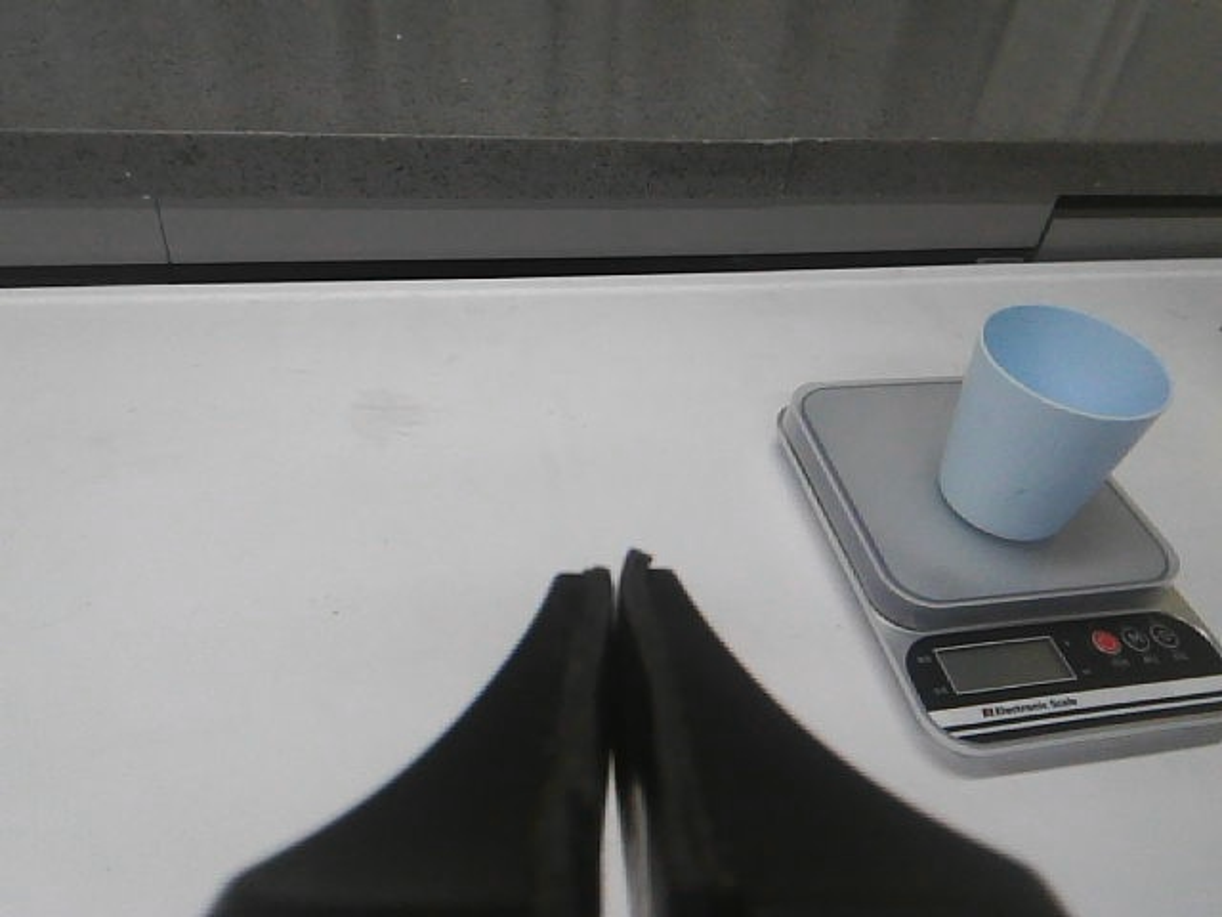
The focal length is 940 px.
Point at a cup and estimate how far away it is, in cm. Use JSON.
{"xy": [1096, 386], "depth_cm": 39.9}
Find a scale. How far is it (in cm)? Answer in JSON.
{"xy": [1054, 650], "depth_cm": 39.1}
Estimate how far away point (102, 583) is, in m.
0.386
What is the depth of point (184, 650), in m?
0.366
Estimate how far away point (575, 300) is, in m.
0.578
